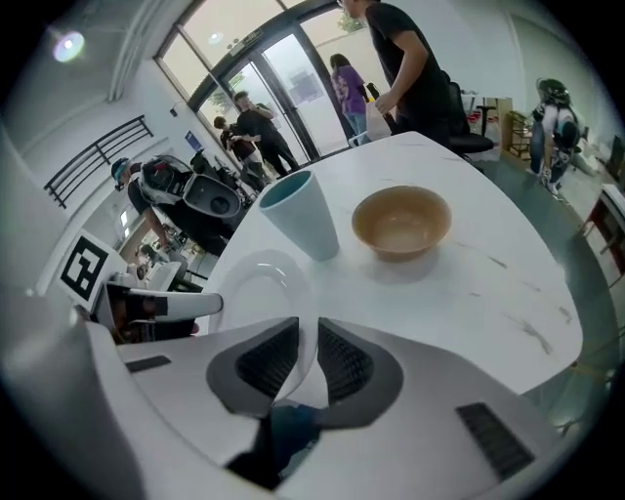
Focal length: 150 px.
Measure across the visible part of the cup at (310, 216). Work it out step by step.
Physical size ≈ 6.5 cm
Edges: (279, 230), (328, 208)
Size in the image = √((328 − 279)² + (230 − 208)²) = 54 px
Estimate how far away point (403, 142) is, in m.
0.361
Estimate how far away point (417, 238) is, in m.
0.169
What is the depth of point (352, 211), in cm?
27.1
